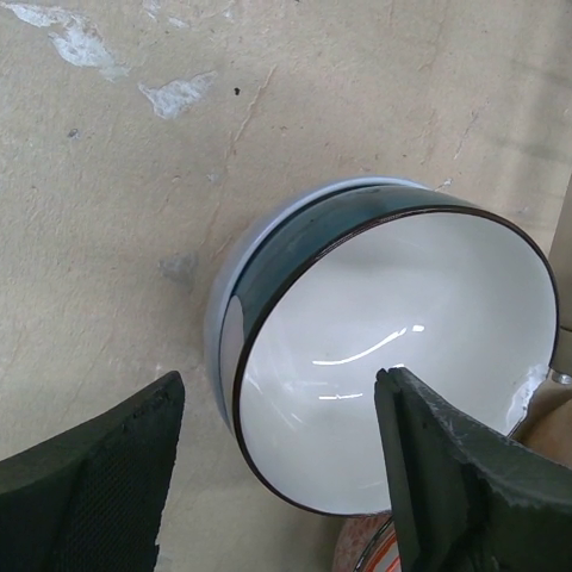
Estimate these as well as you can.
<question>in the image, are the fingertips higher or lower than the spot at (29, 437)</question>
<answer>Higher.</answer>
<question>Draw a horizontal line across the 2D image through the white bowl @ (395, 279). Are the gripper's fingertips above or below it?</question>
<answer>Below.</answer>
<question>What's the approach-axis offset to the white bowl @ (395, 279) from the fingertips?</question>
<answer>About 5.4 centimetres.</answer>
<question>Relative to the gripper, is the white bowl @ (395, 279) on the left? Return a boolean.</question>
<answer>false</answer>
